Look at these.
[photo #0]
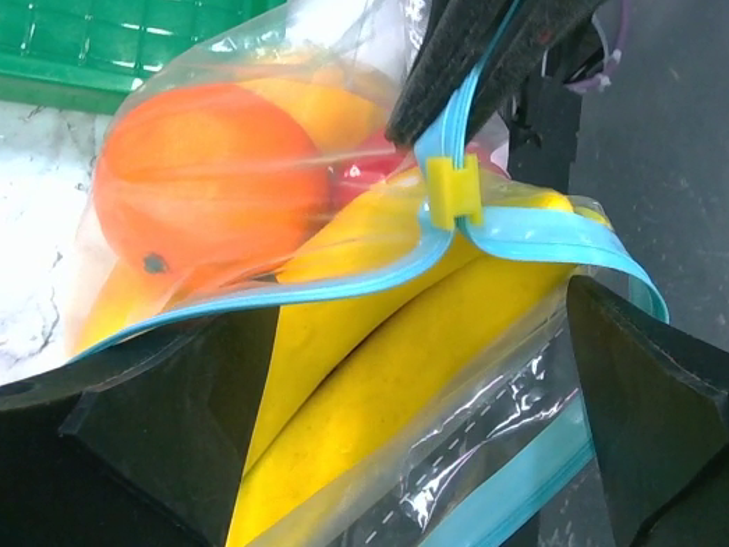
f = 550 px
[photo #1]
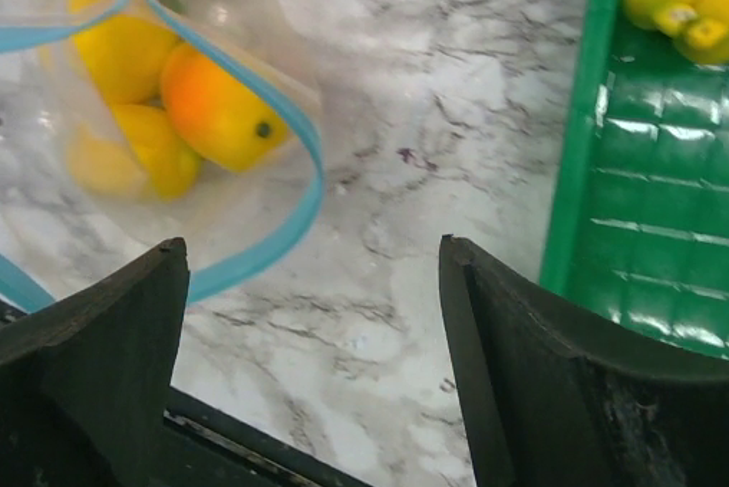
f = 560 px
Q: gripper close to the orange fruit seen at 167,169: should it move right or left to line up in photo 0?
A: left
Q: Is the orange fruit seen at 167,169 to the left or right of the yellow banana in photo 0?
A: left
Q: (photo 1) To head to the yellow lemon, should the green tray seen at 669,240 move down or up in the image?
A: up
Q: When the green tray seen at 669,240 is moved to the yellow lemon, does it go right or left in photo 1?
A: left
